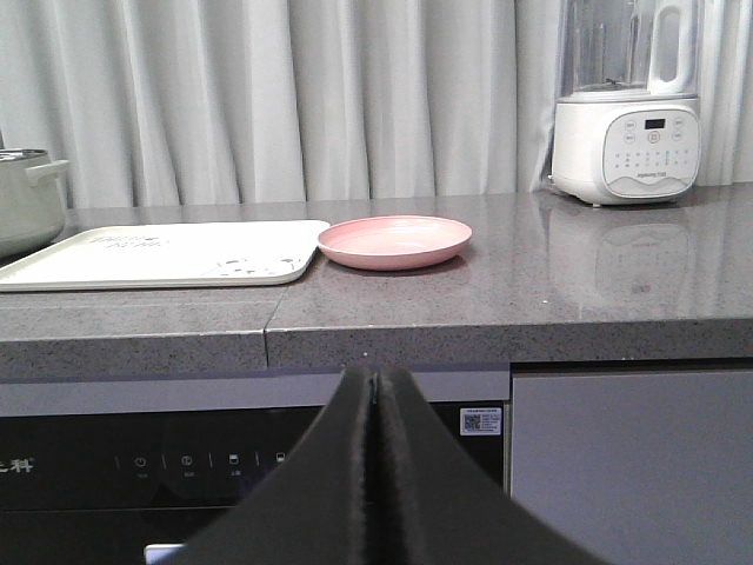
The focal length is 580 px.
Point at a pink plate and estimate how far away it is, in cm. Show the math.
Location: (385, 241)
Opposite edges: (319, 243), (466, 243)
Apparent span = 466 - 319 = 147 px
Real span ≈ 19.2 cm
Depth = focal length * real span / apparent span = 580 * 19.2 / 147 = 75.8 cm
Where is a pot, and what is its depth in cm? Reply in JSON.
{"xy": [32, 217], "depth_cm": 80.8}
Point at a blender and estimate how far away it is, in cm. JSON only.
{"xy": [626, 118], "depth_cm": 88.2}
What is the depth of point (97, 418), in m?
0.58
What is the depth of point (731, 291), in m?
0.57
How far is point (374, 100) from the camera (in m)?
1.11
